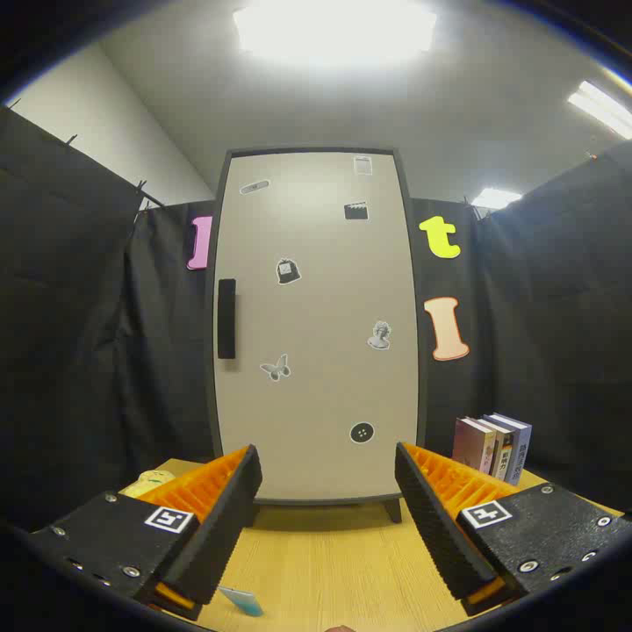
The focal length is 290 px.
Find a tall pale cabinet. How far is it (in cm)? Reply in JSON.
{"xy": [317, 325], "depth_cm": 44.4}
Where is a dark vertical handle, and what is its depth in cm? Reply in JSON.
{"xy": [226, 318], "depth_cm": 42.0}
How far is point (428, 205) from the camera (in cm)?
103.8
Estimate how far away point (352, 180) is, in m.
0.471
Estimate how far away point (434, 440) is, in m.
0.914
